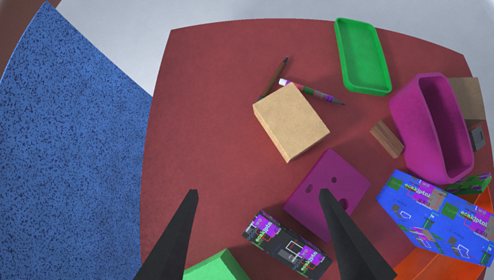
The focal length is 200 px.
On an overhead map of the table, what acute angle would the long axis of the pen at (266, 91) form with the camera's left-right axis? 59°
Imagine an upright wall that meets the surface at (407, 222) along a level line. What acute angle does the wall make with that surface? 0°
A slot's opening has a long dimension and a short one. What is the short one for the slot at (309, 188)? 0.7 centimetres
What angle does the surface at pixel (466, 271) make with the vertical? 1°
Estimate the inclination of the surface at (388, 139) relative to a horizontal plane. 0°
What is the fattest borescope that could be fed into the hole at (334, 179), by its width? 0.8 centimetres
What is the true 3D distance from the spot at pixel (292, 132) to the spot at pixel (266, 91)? 8.8 centimetres
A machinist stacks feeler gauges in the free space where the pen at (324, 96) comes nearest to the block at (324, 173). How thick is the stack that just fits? 8.1 centimetres
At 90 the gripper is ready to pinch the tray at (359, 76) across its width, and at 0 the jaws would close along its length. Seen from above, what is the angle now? 84°
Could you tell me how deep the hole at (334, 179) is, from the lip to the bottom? 0.5 centimetres
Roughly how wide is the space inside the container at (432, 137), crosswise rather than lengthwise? 8.9 centimetres
